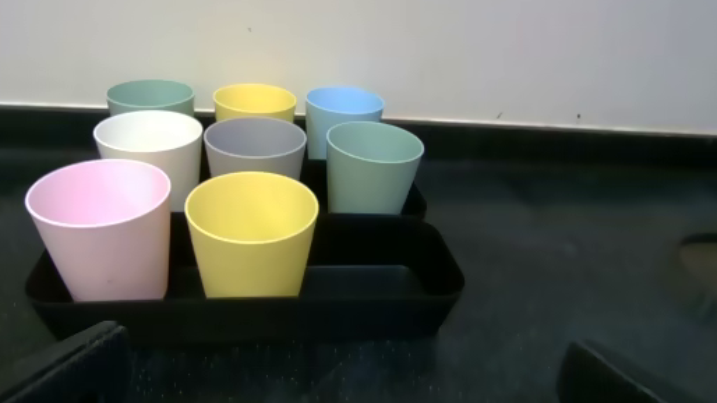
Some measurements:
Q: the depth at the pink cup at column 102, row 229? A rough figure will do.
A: 22cm.
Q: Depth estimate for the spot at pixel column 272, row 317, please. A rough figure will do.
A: 27cm.
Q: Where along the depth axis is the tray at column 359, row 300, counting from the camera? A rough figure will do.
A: 27cm.
